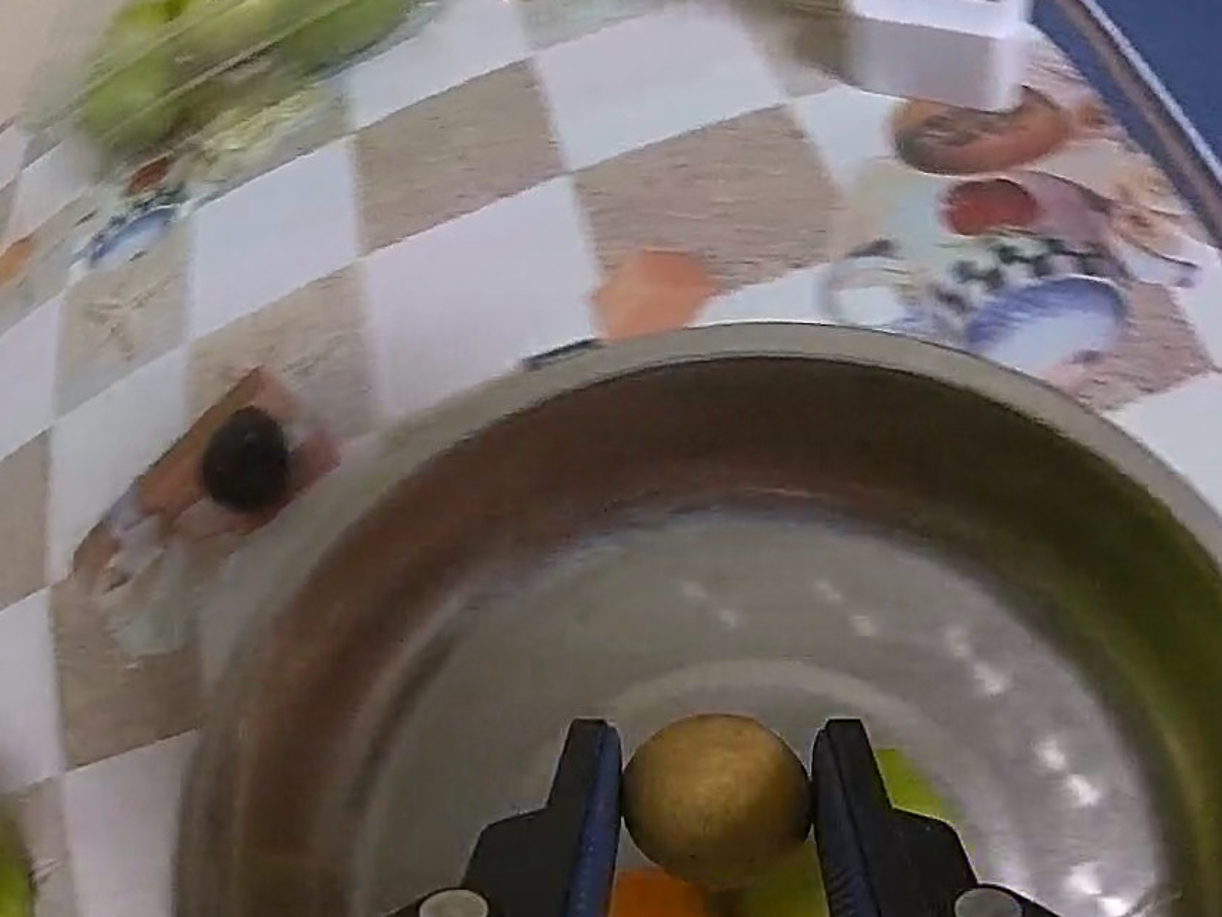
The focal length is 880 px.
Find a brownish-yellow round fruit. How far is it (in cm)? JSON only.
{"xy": [714, 793], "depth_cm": 10.8}
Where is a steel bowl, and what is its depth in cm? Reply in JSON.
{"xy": [794, 526], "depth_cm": 18.6}
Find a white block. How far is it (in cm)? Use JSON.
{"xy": [930, 45], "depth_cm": 20.6}
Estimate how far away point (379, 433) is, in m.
0.217
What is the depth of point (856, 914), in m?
0.083
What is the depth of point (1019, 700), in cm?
16.7
